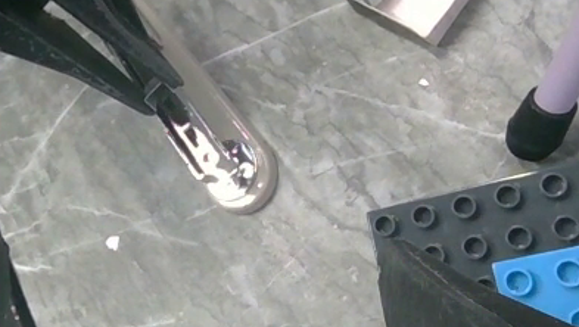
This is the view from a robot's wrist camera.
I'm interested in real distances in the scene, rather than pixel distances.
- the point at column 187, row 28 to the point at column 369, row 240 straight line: 0.153 m
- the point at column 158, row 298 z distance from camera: 0.324 m
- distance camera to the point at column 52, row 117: 0.379 m
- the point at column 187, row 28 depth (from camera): 0.346 m
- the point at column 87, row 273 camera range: 0.347 m
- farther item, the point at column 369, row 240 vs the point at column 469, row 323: the point at column 369, row 240
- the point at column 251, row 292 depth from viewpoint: 0.303 m
